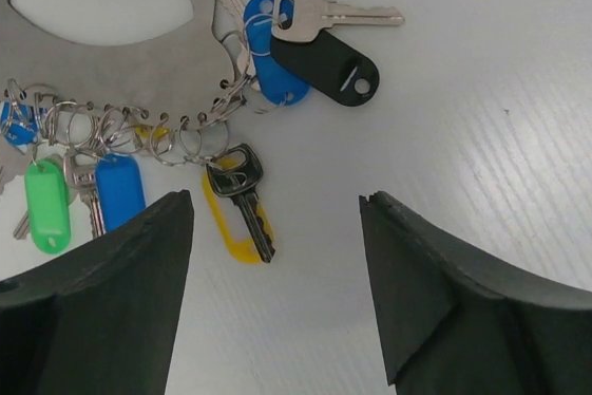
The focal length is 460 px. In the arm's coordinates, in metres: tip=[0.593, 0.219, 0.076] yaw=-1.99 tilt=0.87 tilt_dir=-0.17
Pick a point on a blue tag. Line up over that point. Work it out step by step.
Blue tag: at (120, 190)
Where the gripper would land: (311, 181)
Gap right in the picture ≈ -0.092 m
Gap up in the picture ≈ -0.006 m
Picture right, in the arm's axes = (cos(yaw), sin(yaw)) = (cos(-1.99), sin(-1.99)) = (-0.407, -0.913)
Picture up, in the arm's axes = (-sin(yaw), cos(yaw)) = (0.913, -0.407)
Move = gap right × picture right + gap up × picture up = -0.092 × (-0.407, -0.913) + (-0.006) × (0.913, -0.407) = (0.032, 0.086) m
New position = tip + move = (0.593, 0.219) + (0.032, 0.086) = (0.625, 0.305) m
Length of the move = √(0.032² + 0.086²) = 0.092 m
Lined up before moving (within 0.02 m)? 0.092 ≥ 0.02, so no
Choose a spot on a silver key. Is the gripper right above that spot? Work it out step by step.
Silver key: at (333, 12)
Where the gripper would land: (311, 181)
Gap right in the picture ≈ 0.010 m
Gap up in the picture ≈ 0.070 m
Picture right, in the arm's axes = (cos(yaw), sin(yaw)) = (cos(-1.99), sin(-1.99)) = (-0.407, -0.913)
Picture up, in the arm's axes = (-sin(yaw), cos(yaw)) = (0.913, -0.407)
Move = gap right × picture right + gap up × picture up = 0.010 × (-0.407, -0.913) + 0.070 × (0.913, -0.407) = (0.060, -0.038) m
New position = tip + move = (0.593, 0.219) + (0.060, -0.038) = (0.653, 0.181) m
Length of the move = √(0.060² + (-0.038)²) = 0.071 m
Lined up (within 0.02 m)? 0.071 ≥ 0.02, so no
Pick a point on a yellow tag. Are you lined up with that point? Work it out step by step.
Yellow tag: at (228, 218)
Where the gripper would land: (311, 181)
Gap right in the picture ≈ -0.039 m
Gap up in the picture ≈ -0.018 m
Picture right, in the arm's axes = (cos(yaw), sin(yaw)) = (cos(-1.99), sin(-1.99)) = (-0.407, -0.913)
Picture up, in the arm's axes = (-sin(yaw), cos(yaw)) = (0.913, -0.407)
Move = gap right × picture right + gap up × picture up = -0.039 × (-0.407, -0.913) + (-0.018) × (0.913, -0.407) = (-0.001, 0.043) m
New position = tip + move = (0.593, 0.219) + (-0.001, 0.043) = (0.592, 0.262) m
Length of the move = √((-0.001)² + 0.043²) = 0.043 m
Lined up (within 0.02 m)? 0.043 ≥ 0.02, so no
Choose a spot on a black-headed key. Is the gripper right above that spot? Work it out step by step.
Black-headed key: at (245, 194)
Where the gripper would land: (311, 181)
Gap right in the picture ≈ -0.029 m
Gap up in the picture ≈ -0.006 m
Picture right, in the arm's axes = (cos(yaw), sin(yaw)) = (cos(-1.99), sin(-1.99)) = (-0.407, -0.913)
Picture up, in the arm's axes = (-sin(yaw), cos(yaw)) = (0.913, -0.407)
Move = gap right × picture right + gap up × picture up = -0.029 × (-0.407, -0.913) + (-0.006) × (0.913, -0.407) = (0.006, 0.029) m
New position = tip + move = (0.593, 0.219) + (0.006, 0.029) = (0.599, 0.248) m
Length of the move = √(0.006² + 0.029²) = 0.030 m
Lined up (within 0.02 m)? 0.030 ≥ 0.02, so no
